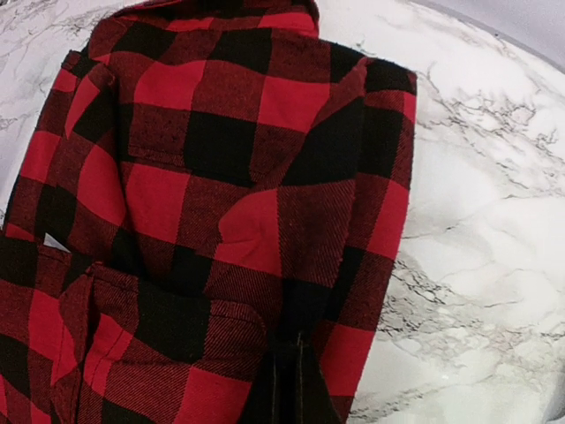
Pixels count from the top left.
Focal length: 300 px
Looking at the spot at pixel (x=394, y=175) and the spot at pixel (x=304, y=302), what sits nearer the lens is the spot at pixel (x=304, y=302).
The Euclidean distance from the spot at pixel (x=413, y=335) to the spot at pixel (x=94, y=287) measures 0.17 m.
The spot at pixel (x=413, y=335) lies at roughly 0.14 m from the camera.
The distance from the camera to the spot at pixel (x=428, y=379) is 0.14 m.
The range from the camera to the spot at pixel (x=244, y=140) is 0.16 m.
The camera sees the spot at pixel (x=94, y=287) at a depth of 0.13 m.
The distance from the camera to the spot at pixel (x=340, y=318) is 0.12 m.
